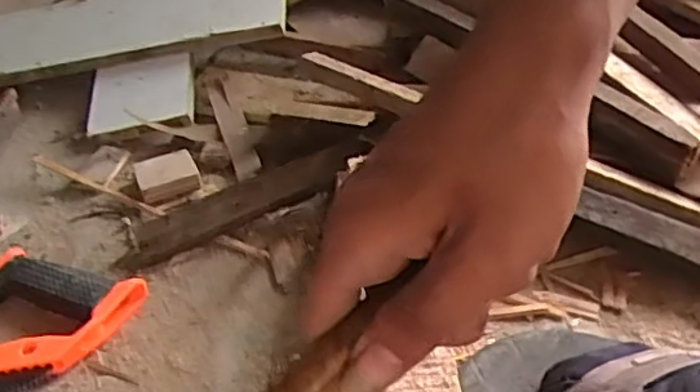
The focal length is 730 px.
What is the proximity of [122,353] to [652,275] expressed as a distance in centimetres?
39.9

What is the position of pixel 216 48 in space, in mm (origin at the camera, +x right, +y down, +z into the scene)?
(-146, -162, 795)

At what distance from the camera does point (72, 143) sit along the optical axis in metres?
0.704

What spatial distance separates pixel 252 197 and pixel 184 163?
0.100 meters

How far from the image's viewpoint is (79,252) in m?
0.599

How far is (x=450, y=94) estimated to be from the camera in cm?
23.4

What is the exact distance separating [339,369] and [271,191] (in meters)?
0.370

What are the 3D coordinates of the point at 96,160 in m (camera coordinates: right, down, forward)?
(-0.239, -0.033, 0.683)

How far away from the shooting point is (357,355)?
244mm

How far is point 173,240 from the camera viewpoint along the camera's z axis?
584 millimetres

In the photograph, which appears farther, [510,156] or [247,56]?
[247,56]

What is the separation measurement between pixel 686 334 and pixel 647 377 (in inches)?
4.51

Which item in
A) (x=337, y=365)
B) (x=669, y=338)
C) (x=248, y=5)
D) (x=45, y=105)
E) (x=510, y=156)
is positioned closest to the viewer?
(x=510, y=156)

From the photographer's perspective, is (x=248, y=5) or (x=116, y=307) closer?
(x=116, y=307)

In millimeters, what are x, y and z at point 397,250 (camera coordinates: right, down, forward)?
(15, 18, 232)

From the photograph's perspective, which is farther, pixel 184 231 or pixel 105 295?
pixel 184 231

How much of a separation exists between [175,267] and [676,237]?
15.17 inches

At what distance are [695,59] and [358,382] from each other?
1.870 ft

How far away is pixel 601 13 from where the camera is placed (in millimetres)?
227

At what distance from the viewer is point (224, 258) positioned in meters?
0.580

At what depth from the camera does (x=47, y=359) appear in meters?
0.501

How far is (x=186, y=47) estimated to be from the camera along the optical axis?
2.482 ft

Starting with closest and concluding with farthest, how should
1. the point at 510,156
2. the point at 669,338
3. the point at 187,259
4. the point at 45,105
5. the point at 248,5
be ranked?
the point at 510,156, the point at 669,338, the point at 187,259, the point at 45,105, the point at 248,5
